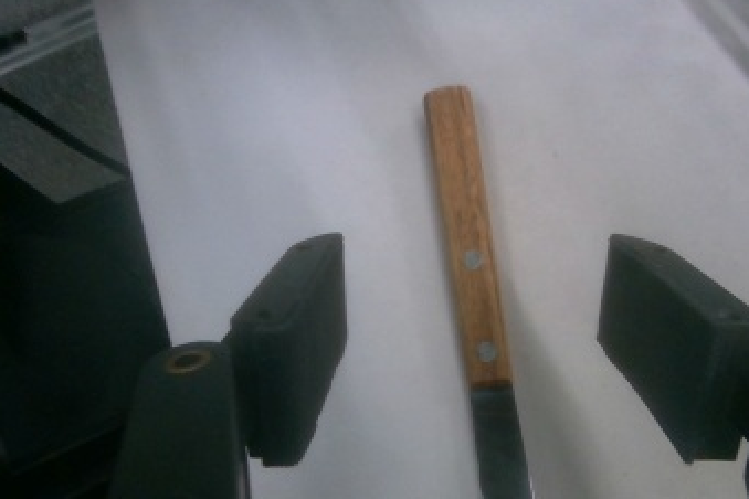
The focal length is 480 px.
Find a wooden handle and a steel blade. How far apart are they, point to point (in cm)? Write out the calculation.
Wooden handle: pixel (465, 224), depth ≈ 14.6 cm
Steel blade: pixel (502, 442), depth ≈ 13.3 cm
Offset in the image plane ≈ 6.2 cm
Depth offset = 14.6 - 13.3 = 1.3 cm
Total distance = √(offset in the image plane² + depth offset²) = √(6.2² + 1.3²) = 6.3 cm
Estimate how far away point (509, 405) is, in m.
0.133
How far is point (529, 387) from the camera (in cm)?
14.2
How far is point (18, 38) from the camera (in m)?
1.118
